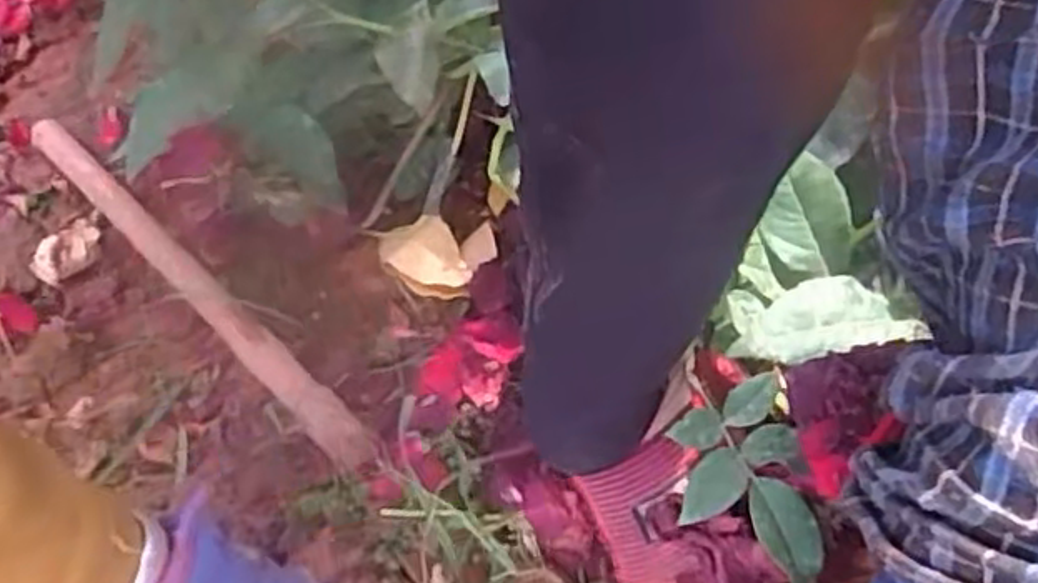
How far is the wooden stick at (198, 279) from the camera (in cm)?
51.7
